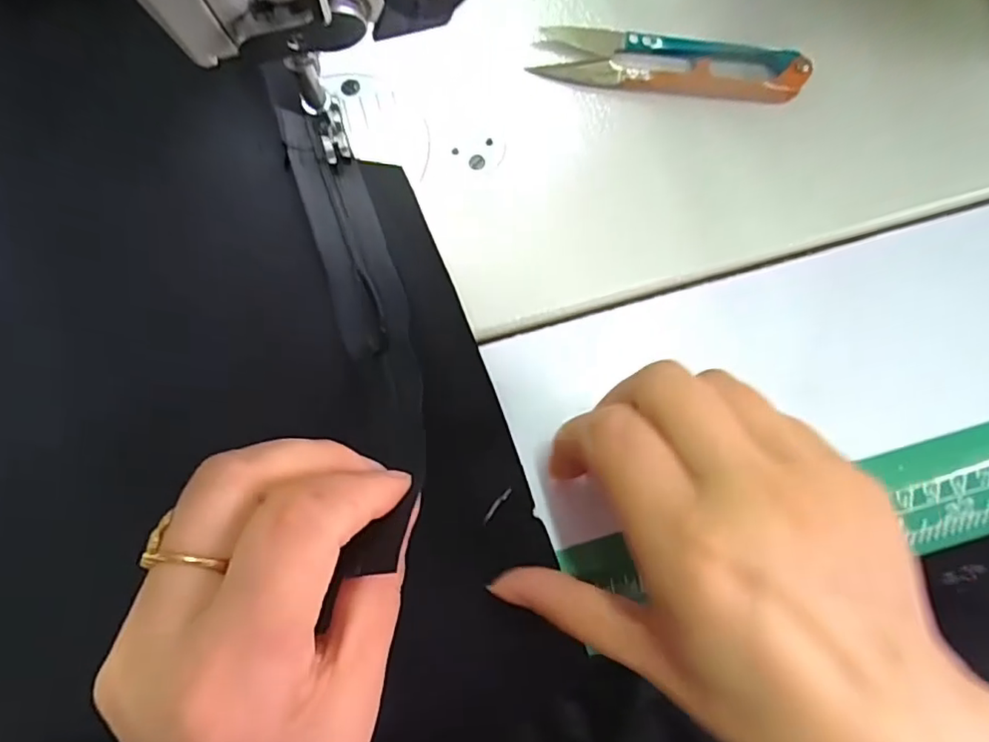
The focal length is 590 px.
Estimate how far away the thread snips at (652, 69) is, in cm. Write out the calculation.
Edges: (536, 47), (811, 75)
Physical size ~ 10.5 cm
Size in the image = sqrt((811 - 536)**2 + (75 - 47)**2) = 276 px
Depth = focal length * physical size / size in the image = 590 * 10.5 / 276 = 22.4 cm
